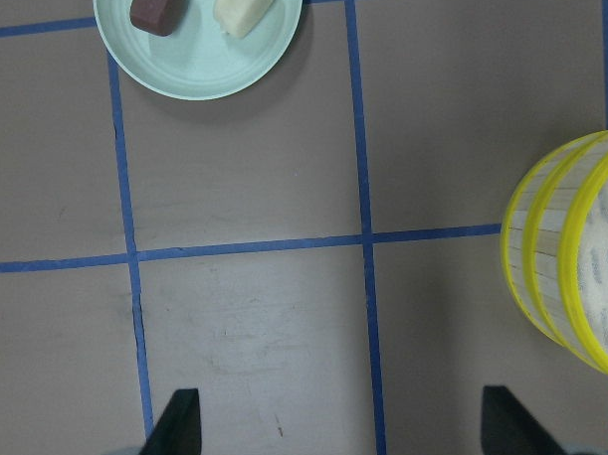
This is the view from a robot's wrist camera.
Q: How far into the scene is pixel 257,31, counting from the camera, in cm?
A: 45.1 cm
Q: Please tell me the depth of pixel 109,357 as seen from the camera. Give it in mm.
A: 480 mm
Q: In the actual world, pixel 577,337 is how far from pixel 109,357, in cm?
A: 43.3 cm
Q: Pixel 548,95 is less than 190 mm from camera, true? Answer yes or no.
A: No
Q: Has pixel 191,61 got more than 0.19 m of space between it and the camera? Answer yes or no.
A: Yes
